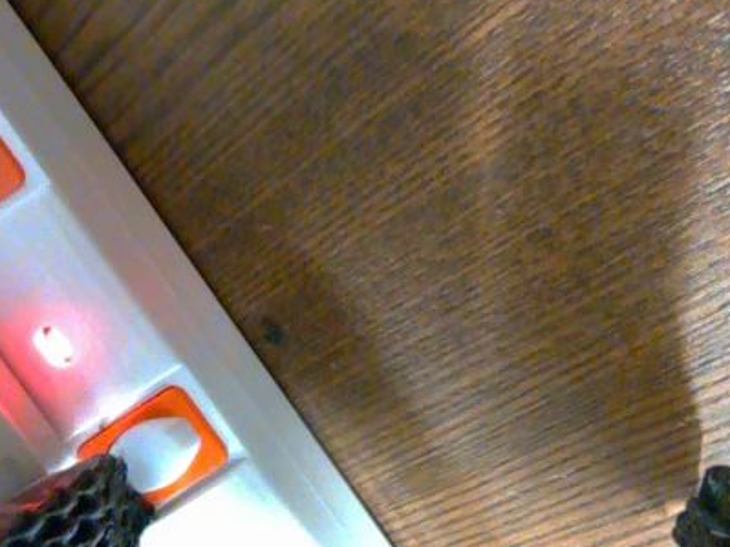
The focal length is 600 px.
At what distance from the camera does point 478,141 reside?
0.093m

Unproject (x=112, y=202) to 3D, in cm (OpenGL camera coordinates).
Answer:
(-4.1, 1.2, -10.2)

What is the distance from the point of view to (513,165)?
93mm

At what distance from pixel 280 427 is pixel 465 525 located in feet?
0.135

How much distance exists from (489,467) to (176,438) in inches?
2.19

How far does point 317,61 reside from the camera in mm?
97

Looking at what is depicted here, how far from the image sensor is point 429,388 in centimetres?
10.8

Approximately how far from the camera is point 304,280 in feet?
0.357

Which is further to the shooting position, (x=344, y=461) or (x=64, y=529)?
(x=344, y=461)

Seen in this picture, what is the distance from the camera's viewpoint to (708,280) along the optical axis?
0.289 feet

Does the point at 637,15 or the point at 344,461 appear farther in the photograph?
the point at 344,461

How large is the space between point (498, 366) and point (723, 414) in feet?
0.124

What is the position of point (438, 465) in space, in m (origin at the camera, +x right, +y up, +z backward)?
(0.014, -0.037, -0.112)

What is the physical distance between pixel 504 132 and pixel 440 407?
50 mm

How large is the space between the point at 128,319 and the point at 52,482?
2.6 centimetres

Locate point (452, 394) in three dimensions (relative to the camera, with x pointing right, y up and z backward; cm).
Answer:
(1.6, -2.2, -10.7)

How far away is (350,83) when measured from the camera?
9.6cm

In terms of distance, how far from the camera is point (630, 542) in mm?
105

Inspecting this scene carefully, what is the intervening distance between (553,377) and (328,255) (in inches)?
1.76

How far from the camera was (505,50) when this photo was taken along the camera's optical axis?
88 mm

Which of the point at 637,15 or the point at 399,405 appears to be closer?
the point at 637,15
